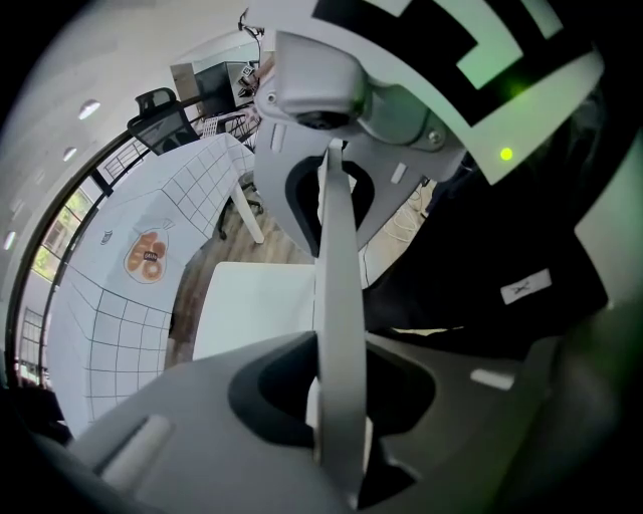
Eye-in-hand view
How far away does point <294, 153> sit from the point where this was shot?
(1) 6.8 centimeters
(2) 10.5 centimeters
(1)
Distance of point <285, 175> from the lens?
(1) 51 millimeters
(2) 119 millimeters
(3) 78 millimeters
(3)
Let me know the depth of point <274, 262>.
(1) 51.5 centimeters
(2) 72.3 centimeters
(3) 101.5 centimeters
(3)
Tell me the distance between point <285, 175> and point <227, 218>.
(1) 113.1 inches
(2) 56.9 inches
(2)
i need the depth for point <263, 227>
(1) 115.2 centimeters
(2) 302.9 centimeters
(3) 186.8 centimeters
(1)
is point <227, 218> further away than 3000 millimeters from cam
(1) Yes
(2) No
(2)
